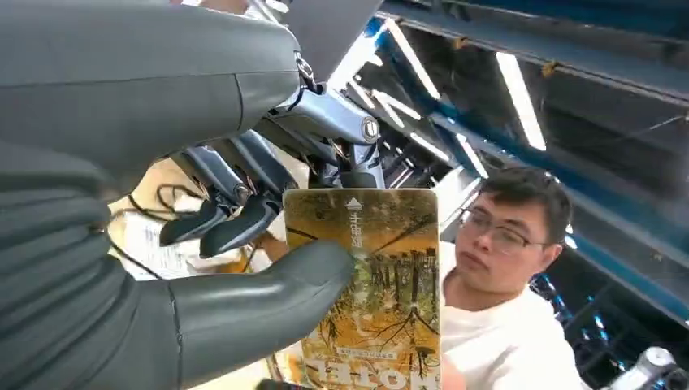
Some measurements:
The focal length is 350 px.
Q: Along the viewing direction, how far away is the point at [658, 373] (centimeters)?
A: 150.7 cm.
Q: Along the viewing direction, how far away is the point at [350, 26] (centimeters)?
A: 48.7 cm.
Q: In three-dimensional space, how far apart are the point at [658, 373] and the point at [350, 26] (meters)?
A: 1.960 m.
